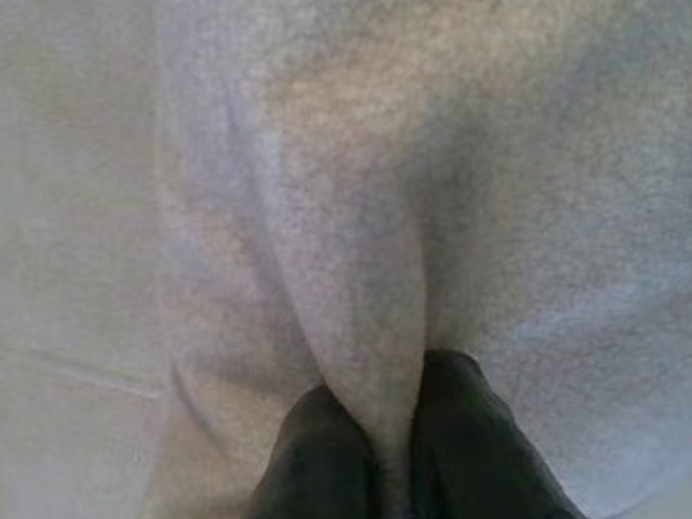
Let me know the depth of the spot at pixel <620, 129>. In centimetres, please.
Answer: Approximately 8.8 centimetres.
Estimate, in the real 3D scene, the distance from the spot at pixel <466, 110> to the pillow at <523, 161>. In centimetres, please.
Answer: It comes to 1.2 centimetres.
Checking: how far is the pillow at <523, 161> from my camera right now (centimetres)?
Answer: Roughly 8.5 centimetres.
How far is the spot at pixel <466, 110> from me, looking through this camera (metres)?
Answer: 0.077 metres, roughly.
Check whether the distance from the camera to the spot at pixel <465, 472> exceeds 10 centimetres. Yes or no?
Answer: No
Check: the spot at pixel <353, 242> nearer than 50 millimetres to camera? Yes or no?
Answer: No
